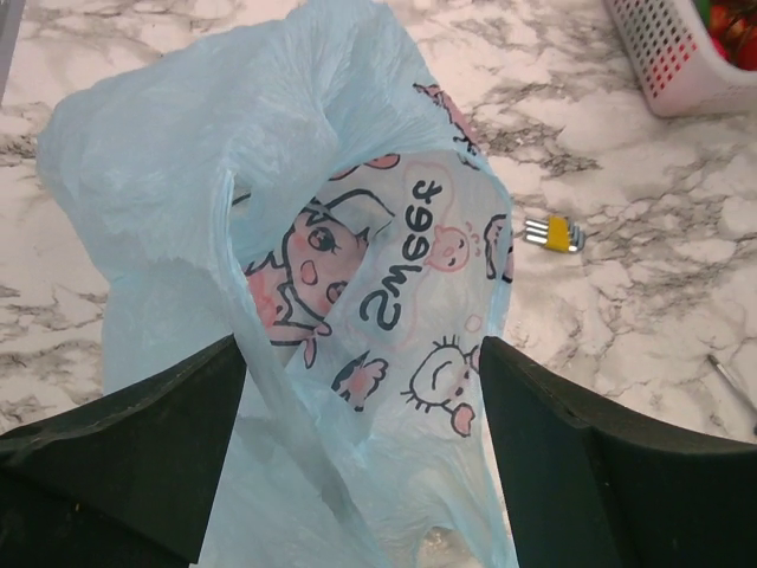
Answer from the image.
Left or right of the claw is the translucent light-blue plastic bag at (354,272)?

Left, that's it.

Question for the scene: gripper goes 400 millimeters ahead in its facing direction — is the translucent light-blue plastic bag at (354,272) still beyond it? (yes/no)

no

